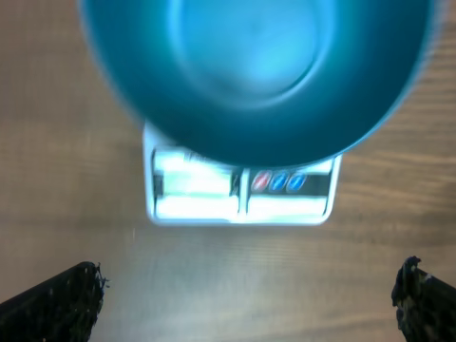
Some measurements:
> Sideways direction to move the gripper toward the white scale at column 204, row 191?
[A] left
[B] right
A
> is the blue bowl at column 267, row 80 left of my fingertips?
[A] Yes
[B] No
B
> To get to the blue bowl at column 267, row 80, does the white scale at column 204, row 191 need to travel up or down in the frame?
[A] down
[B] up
B
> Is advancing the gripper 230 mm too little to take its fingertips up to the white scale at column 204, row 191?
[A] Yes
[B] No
B
